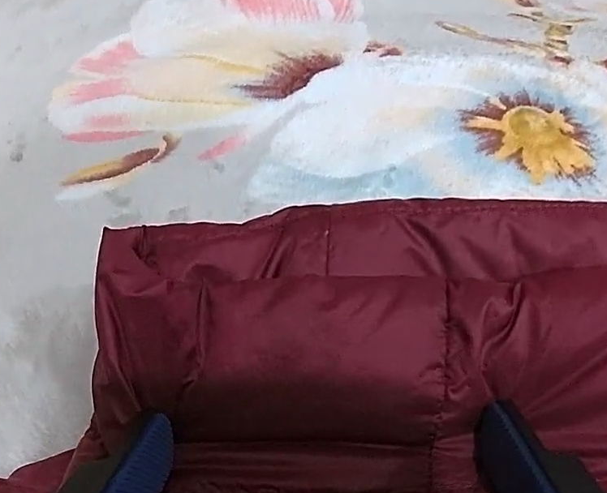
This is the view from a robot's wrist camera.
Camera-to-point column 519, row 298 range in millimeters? 107
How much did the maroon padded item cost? Can't tell from the photo
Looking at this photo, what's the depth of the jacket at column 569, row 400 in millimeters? 100
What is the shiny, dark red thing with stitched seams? A quilted, padded garment or fabric item
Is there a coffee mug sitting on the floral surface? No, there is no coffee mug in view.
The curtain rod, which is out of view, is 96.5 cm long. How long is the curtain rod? 96.5 cm
